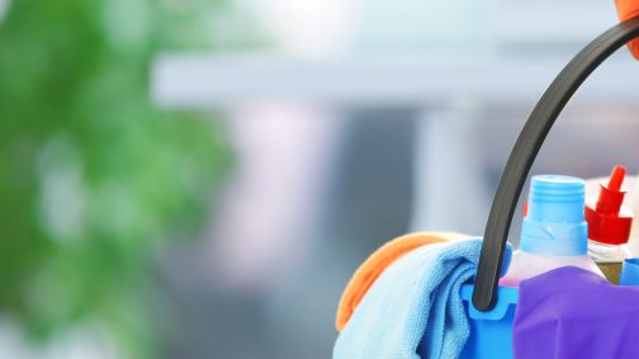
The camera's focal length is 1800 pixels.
* **the orange cloth seen at (379,267) depth from viewpoint:** 1.37 m.
* **pixel (223,88)/pixel (635,310) closer to camera:** Pixel (635,310).
* **depth to the blue microfiber cloth seen at (411,319):** 1.26 m.
* **pixel (223,88) / the blue microfiber cloth seen at (411,319) distance:** 0.57 m.
* **measured depth of pixel (472,307):** 1.27 m.
